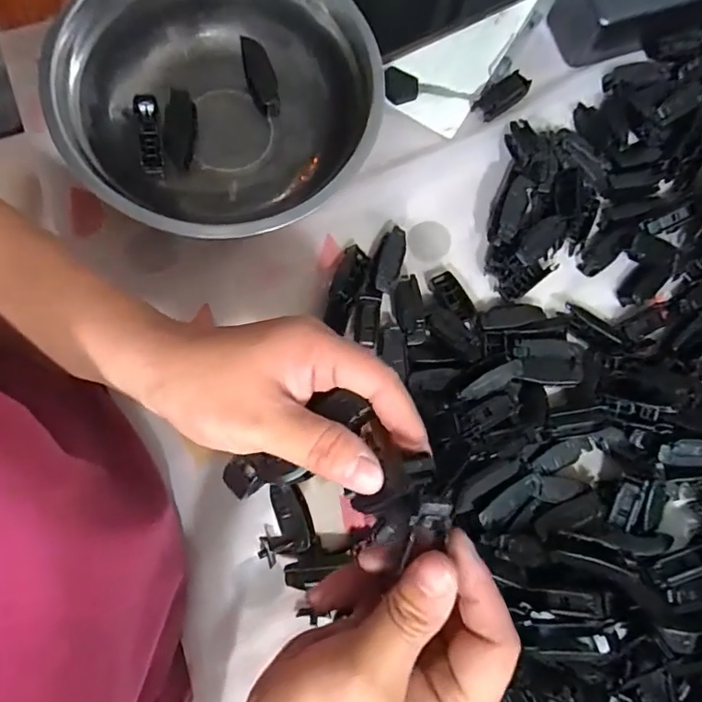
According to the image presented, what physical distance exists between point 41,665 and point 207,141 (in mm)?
339

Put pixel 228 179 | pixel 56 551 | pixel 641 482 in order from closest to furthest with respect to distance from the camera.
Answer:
pixel 56 551 < pixel 641 482 < pixel 228 179

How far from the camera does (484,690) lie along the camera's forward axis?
0.180 m

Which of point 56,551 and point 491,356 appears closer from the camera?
point 56,551

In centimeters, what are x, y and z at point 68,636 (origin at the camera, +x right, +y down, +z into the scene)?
(-10.2, 10.3, 19.1)

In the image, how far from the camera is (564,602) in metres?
0.309

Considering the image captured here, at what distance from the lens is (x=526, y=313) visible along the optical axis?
1.216 ft

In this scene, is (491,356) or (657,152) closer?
(491,356)

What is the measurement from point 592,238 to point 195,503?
1.115 ft

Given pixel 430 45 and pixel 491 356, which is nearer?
pixel 491 356

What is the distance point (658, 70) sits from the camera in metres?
0.408

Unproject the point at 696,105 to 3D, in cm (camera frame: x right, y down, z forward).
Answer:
(26.0, -18.5, 39.7)

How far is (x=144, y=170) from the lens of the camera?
1.204 ft

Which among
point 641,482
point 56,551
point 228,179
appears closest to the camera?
point 56,551

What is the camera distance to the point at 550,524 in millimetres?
341

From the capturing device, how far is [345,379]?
214mm

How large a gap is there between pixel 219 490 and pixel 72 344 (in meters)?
0.148

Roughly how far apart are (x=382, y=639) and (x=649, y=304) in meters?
0.321

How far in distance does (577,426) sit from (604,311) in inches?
3.85

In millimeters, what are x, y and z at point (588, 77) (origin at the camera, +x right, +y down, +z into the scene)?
(187, -215, 417)

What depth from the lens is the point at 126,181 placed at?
1.203 ft

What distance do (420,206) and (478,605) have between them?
0.282 m

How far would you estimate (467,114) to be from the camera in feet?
1.312
